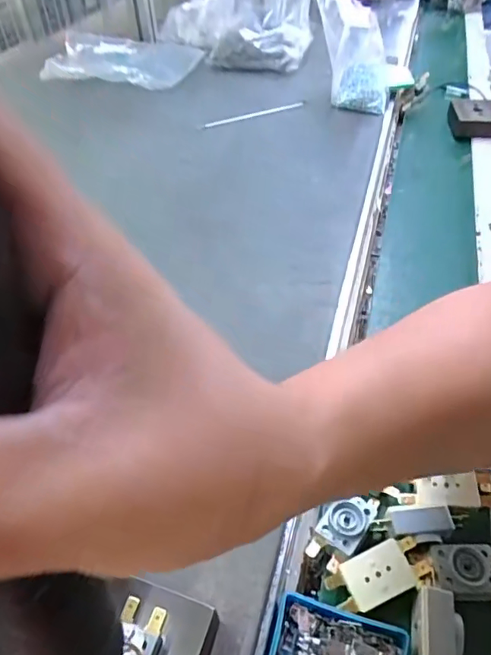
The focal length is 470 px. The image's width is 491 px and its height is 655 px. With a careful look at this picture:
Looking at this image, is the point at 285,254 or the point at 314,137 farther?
the point at 314,137

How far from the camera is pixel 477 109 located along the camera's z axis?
67.0 cm

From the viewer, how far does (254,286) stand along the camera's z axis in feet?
1.461

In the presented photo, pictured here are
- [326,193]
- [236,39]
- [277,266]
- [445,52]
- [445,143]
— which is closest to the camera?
[277,266]

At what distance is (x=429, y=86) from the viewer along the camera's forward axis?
71.1cm

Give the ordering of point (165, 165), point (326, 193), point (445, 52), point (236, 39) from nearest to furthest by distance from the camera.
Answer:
point (326, 193) → point (165, 165) → point (236, 39) → point (445, 52)

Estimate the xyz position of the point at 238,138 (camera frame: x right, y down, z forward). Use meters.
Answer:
(-0.010, -0.252, 0.629)

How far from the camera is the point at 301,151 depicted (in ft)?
1.987

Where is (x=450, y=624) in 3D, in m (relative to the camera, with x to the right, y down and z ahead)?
(0.113, 0.164, 0.261)

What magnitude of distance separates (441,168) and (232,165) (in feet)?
0.915

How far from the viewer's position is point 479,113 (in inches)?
26.07

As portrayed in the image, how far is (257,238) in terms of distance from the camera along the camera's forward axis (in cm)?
47.7

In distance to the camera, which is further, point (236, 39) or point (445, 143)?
point (236, 39)

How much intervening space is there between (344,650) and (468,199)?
20.14 inches

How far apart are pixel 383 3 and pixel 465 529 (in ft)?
3.956

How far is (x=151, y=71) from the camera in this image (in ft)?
2.549

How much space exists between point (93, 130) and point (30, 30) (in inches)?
75.47

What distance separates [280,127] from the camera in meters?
0.651

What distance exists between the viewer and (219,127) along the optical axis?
0.649 metres

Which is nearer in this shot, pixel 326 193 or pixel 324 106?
pixel 326 193

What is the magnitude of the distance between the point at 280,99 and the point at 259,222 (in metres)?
0.392

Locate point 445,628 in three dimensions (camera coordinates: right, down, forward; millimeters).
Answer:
(110, 165, 259)

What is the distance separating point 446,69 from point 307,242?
929 millimetres
